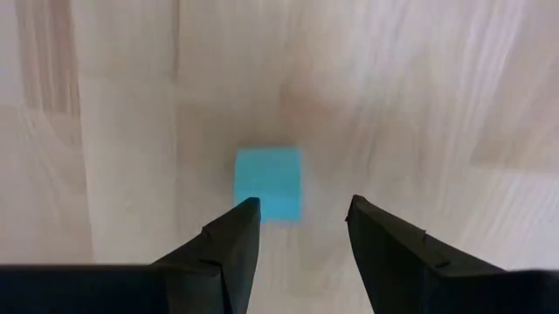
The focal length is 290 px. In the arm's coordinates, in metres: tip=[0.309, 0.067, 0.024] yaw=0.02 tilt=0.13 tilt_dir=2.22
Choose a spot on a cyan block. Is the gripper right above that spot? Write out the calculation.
Cyan block: at (268, 182)
Where the gripper would land: (308, 180)
Gap right in the picture ≈ -0.017 m
Gap up in the picture ≈ 0.005 m
Picture right, in the arm's axes = (cos(yaw), sin(yaw)) = (cos(0.02), sin(0.02)) = (1.000, 0.020)
Picture up, in the arm's axes = (-sin(yaw), cos(yaw)) = (-0.020, 1.000)
Move = gap right × picture right + gap up × picture up = -0.017 × (1.000, 0.020) + 0.005 × (-0.020, 1.000) = (-0.017, 0.005) m
Target = tip + move = (0.309, 0.067) + (-0.017, 0.005) = (0.292, 0.072) m
Length of the move = √((-0.017)² + 0.005²) = 0.018 m
Lined up (within 0.02 m)? 0.018 < 0.02, so yes
